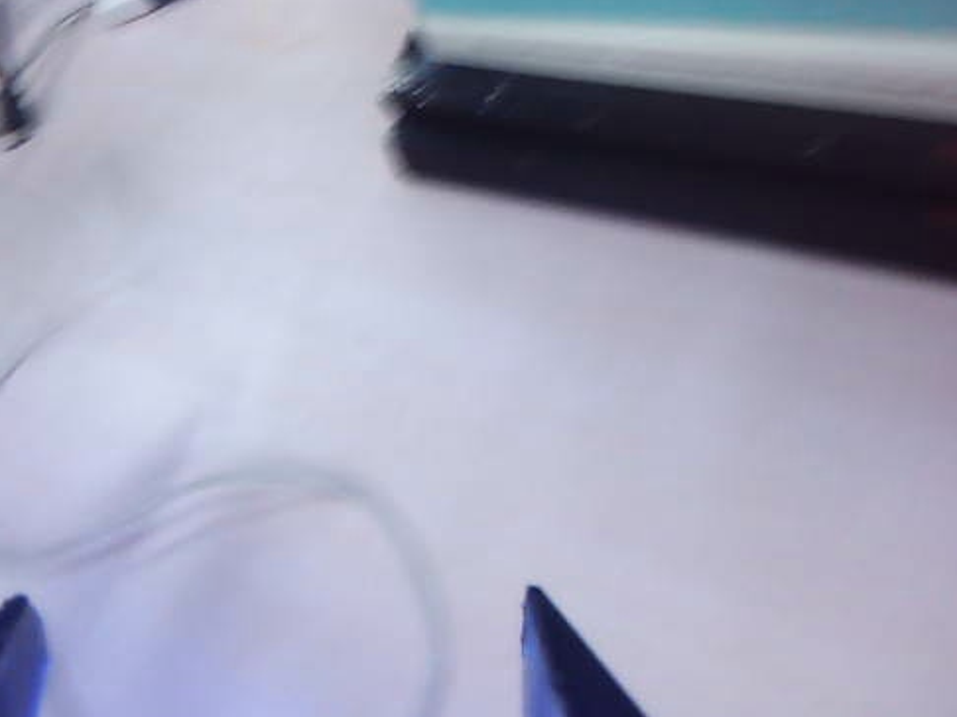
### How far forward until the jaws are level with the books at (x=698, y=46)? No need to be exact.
26 cm

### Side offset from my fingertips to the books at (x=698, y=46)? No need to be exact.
right by 12 cm

